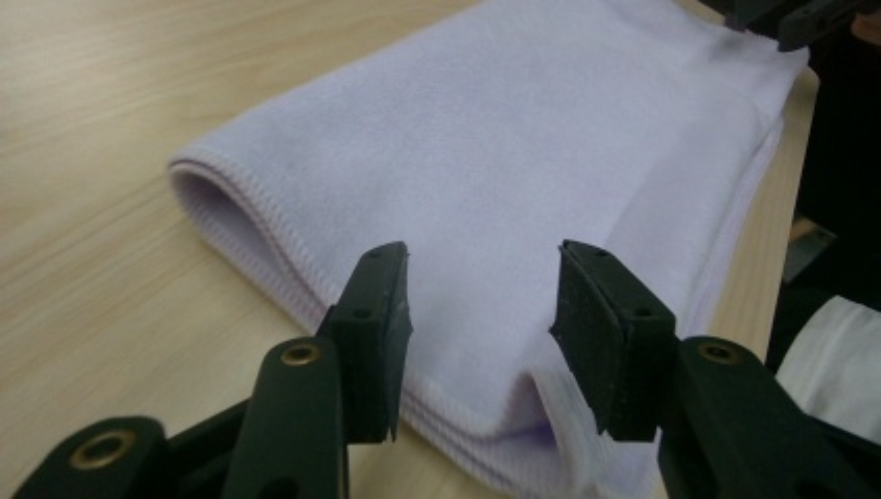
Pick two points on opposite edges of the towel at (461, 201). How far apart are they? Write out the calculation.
True size: about 21.1 cm
Edge pixels: (236, 119), (717, 294)
Size in the image = sqrt((717 - 236)^2 + (294 - 119)^2) = 512 px
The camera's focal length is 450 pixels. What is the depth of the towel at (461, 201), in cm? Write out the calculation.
Distance from the camera = focal length * true size / size in the image = 450 * 21.1 / 512 = 18.5 cm
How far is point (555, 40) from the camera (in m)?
0.278
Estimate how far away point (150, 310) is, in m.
0.139
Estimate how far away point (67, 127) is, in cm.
16.8
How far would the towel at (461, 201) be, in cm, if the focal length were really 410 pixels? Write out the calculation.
Distance from the camera = focal length * true size / size in the image = 410 * 21.1 / 512 = 16.9 cm
